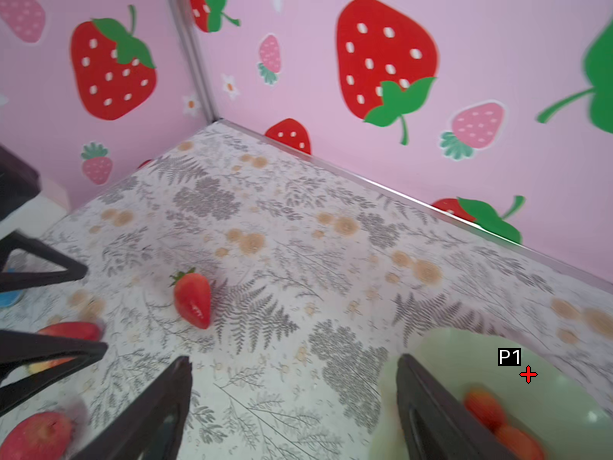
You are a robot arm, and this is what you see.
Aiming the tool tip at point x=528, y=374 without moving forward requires two hundred forty-five millimetres to the right and one hundred sixty-four millimetres down.
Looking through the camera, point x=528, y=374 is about two hundred sixty-seven millimetres away.
